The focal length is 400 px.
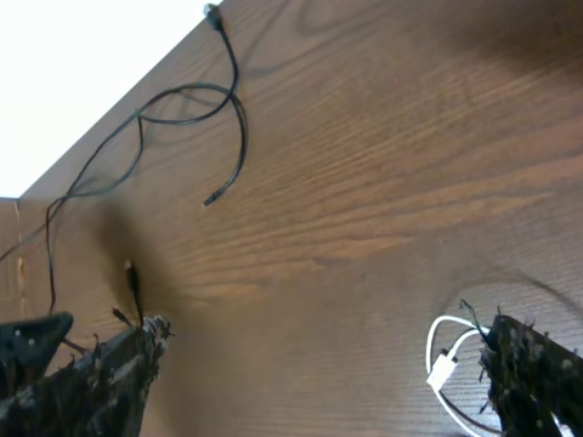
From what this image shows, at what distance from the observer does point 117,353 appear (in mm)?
83

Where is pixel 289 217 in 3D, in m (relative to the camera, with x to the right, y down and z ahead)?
(-0.001, -0.001, 0.408)

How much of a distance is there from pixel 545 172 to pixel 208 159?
0.362 meters

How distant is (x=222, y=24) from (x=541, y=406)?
0.509m

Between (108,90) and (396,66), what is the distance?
46.6cm

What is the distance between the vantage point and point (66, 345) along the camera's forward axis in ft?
2.362

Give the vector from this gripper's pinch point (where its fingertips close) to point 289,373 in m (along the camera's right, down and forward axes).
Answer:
(-0.005, 0.123, 0.306)

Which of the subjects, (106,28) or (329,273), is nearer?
(329,273)

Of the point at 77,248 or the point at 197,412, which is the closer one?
the point at 197,412

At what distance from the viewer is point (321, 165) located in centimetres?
38.5

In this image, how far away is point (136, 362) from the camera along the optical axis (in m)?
0.091

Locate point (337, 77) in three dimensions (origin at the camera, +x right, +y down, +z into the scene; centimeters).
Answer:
(4.4, -13.6, 37.7)

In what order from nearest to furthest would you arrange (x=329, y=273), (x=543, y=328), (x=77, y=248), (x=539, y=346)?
(x=539, y=346)
(x=543, y=328)
(x=329, y=273)
(x=77, y=248)

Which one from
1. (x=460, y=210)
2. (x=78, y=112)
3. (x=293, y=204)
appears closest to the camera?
(x=460, y=210)

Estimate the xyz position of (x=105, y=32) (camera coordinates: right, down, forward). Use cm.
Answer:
(-23.4, -23.5, 50.1)

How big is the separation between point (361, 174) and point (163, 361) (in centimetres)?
37.7

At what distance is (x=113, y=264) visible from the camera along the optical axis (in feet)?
2.056

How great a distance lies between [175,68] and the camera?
543 millimetres

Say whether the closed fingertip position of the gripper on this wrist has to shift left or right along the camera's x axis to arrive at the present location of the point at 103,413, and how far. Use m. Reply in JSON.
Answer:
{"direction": "left", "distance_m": 0.042}

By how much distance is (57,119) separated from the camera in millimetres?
660

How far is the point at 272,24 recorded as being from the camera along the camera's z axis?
0.432 metres

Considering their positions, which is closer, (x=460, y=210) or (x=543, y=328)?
(x=543, y=328)

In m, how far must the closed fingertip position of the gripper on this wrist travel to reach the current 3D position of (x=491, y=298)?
0.240

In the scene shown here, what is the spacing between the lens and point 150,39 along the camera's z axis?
20.76 inches

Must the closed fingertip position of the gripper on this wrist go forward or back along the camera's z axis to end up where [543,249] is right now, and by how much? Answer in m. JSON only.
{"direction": "forward", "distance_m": 0.170}

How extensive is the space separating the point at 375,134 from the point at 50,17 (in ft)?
1.332

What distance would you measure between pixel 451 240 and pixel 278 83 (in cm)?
24.5
